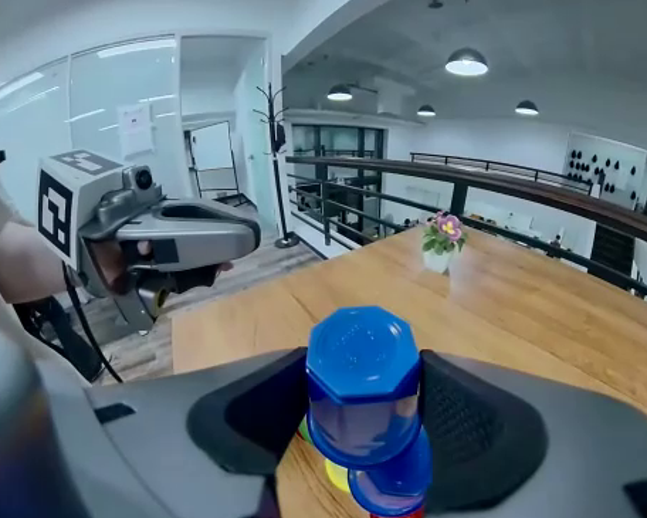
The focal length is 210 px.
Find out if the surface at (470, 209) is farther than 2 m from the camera Yes.
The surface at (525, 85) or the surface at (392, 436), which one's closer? Looks like the surface at (392, 436).
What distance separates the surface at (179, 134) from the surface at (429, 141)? About 5.47 m apart.
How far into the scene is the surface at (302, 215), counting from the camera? About 2.80 m from the camera.
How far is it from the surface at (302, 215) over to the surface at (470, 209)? It's about 4.22 m.
